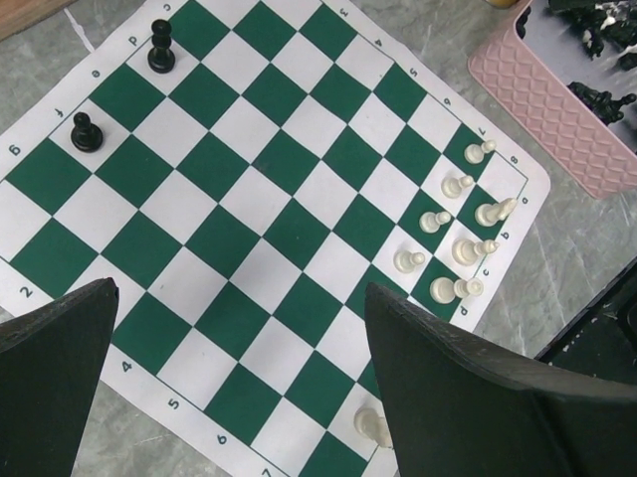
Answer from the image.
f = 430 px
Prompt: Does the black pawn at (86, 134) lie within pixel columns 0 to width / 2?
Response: Yes

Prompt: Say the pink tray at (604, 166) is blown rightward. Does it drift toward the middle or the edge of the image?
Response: The edge

